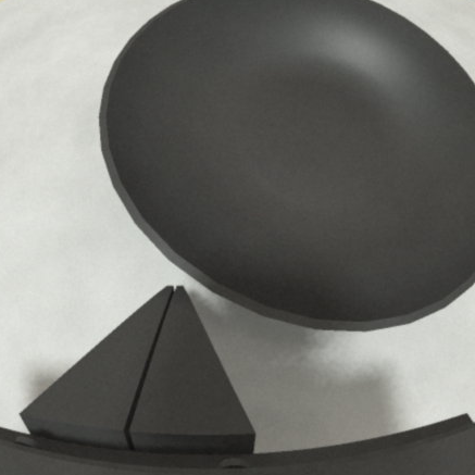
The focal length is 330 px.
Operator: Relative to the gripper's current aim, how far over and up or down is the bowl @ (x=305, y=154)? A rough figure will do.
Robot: Right 56 millimetres; up 46 millimetres
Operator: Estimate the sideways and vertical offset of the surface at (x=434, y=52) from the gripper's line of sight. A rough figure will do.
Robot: Right 134 millimetres; up 110 millimetres
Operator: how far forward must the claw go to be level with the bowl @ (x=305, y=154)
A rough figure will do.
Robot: Approx. 49 millimetres
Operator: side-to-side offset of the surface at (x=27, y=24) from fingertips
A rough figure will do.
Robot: Left 138 millimetres
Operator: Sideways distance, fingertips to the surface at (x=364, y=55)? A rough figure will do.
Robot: Right 99 millimetres
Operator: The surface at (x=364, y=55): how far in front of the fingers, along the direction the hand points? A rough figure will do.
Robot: Approx. 81 millimetres
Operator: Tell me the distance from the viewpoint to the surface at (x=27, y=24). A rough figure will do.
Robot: Approx. 197 millimetres
